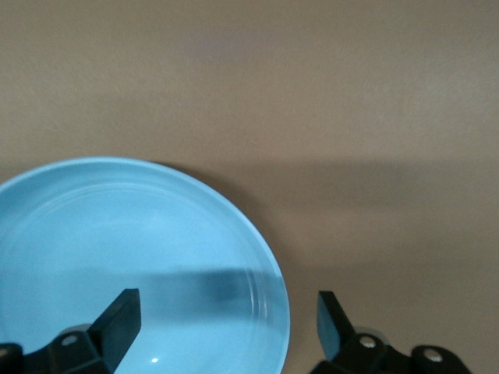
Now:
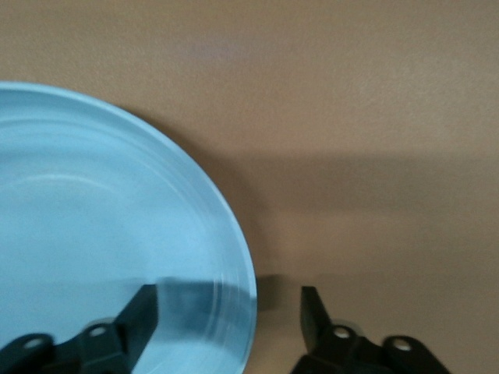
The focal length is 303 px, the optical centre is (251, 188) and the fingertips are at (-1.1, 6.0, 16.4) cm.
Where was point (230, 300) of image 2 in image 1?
[264, 285]
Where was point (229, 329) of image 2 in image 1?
[270, 310]
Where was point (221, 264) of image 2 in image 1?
[248, 257]
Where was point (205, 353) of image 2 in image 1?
[253, 330]
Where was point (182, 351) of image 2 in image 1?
[231, 330]
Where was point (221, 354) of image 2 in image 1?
[263, 330]
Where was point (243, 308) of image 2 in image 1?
[279, 293]
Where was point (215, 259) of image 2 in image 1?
[242, 254]
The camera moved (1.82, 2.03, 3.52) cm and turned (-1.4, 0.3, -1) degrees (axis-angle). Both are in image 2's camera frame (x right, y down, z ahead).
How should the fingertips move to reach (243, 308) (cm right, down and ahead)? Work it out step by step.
Same point in image 1: (279, 293)
Lens distortion: small
Without the rotation = (279, 293) rotated by (1.4, -0.3, 1) degrees = (275, 285)
Shift in x = 275 − 243 = 32 px
Pixels from centre = 275 − 251 = 24 px
Depth = (focal length × move right − pixels from centre × move ahead) ÷ shift = (303 × 1.82 − 24 × 3.52) ÷ 32 = (551.46 − 84.48) ÷ 32 = 466.98 ÷ 32 = 14.6 cm
Right of the camera = (x − centre x) × depth ÷ focal length = (243 − 251) × 14.6 ÷ 303 = -0.4 cm
Down from the camera = (y − centre y) × depth ÷ focal length = (308 − 188) × 14.6 ÷ 303 = 5.8 cm
From the fingertips = (right, down, depth) − fingertips = (-0.4, 5.8, 14.6) − (-1.1, 6.0, 16.4) = (0.7, -0.2, -1.8) cm
Between the fingers? yes
